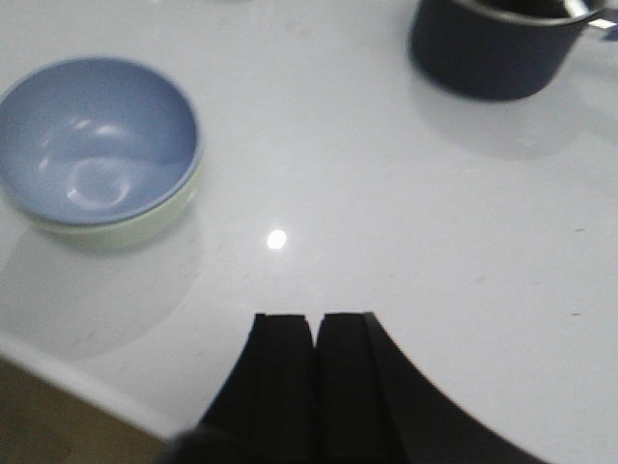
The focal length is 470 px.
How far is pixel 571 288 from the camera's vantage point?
0.363 metres

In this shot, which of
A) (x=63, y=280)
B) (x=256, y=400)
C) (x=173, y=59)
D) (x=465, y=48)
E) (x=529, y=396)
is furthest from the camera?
(x=173, y=59)

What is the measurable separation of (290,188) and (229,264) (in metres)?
0.088

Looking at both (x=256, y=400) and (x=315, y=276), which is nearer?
(x=256, y=400)

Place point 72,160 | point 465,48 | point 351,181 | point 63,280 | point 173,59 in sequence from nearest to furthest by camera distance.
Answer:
point 63,280
point 72,160
point 351,181
point 465,48
point 173,59

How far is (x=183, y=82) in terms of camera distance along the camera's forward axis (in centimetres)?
47.4

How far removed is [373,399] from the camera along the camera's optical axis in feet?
0.279

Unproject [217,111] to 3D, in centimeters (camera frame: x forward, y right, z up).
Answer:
(45.2, -8.4, 10.4)

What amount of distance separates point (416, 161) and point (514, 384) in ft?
0.660

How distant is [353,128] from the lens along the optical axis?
1.481 ft

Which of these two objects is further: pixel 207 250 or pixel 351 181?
pixel 351 181

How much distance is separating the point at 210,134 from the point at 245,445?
0.385 metres

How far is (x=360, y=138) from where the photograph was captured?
44.4 cm

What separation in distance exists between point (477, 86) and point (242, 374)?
455 millimetres

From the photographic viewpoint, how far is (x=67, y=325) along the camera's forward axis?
0.318 metres

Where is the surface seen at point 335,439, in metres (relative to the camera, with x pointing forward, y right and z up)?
(0.077, 0.005, -0.035)

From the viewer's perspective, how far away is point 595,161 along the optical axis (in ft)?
1.467

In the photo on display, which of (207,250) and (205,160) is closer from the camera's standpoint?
(207,250)

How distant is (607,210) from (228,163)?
330mm

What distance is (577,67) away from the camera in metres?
0.532

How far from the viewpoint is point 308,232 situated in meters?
0.377

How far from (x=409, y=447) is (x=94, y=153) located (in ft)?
1.201

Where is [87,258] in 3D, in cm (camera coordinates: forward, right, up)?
(34.9, -15.9, -2.7)
